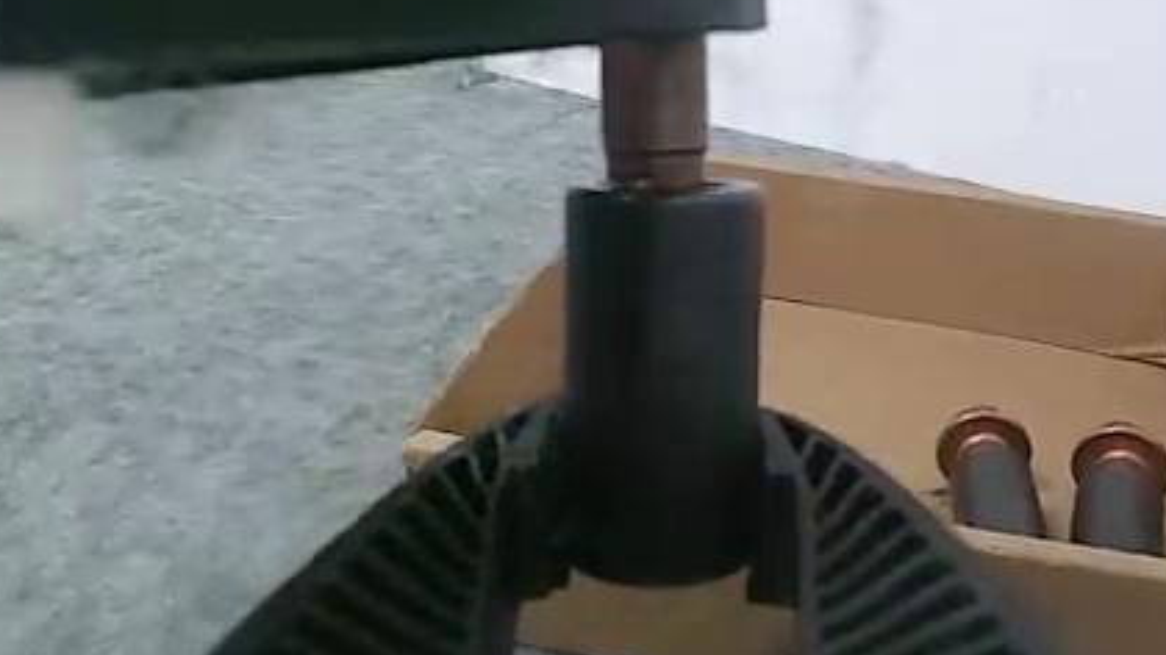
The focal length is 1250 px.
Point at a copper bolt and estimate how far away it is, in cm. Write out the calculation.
Location: (981, 448)
Edge pixels: (949, 481), (1031, 467)
Size in pixels = √((1031 − 949)² + (481 − 467)²) = 83 px
Actual size ≈ 1.8 cm
Distance = focal length × actual size ÷ size in pixels = 1250 × 1.8 ÷ 83 = 27.1 cm
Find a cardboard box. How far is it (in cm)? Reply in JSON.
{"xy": [925, 301], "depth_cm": 36.4}
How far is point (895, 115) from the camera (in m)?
0.494
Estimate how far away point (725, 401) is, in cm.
11.3
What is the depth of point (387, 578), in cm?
9.3
